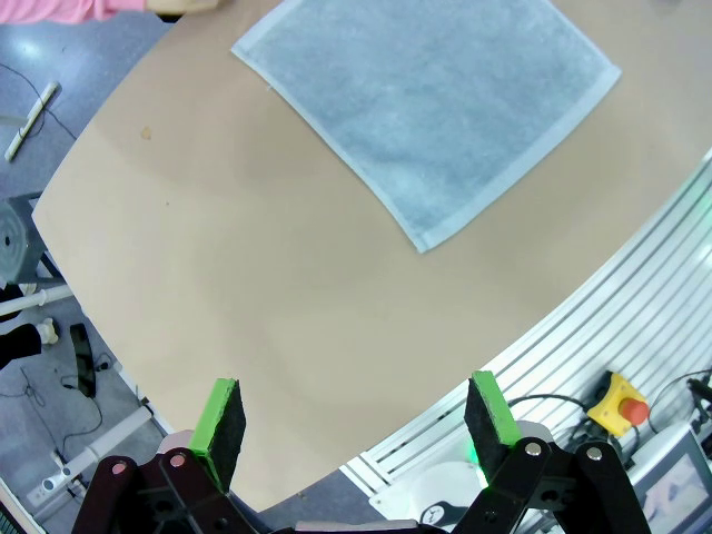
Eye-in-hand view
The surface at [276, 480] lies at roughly 50 cm from the camera.
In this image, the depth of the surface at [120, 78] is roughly 136 cm.
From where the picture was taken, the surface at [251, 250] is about 47 cm away.
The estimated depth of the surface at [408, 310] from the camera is 45 cm.
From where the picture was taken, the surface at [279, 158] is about 45 cm away.
